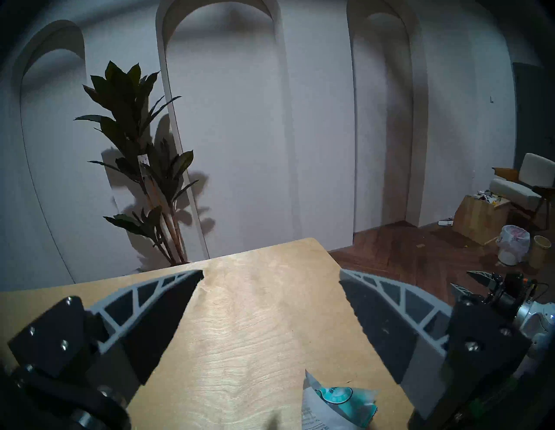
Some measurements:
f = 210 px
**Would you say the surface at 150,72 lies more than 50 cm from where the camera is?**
yep

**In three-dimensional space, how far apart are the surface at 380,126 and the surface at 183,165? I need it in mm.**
They're about 1680 mm apart.

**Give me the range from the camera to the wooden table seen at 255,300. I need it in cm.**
Looks like 42.7 cm.

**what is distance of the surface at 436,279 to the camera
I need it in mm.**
Maybe 1343 mm.

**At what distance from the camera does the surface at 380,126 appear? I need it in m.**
1.797 m, roughly.

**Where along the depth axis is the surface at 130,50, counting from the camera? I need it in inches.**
41.1 in.

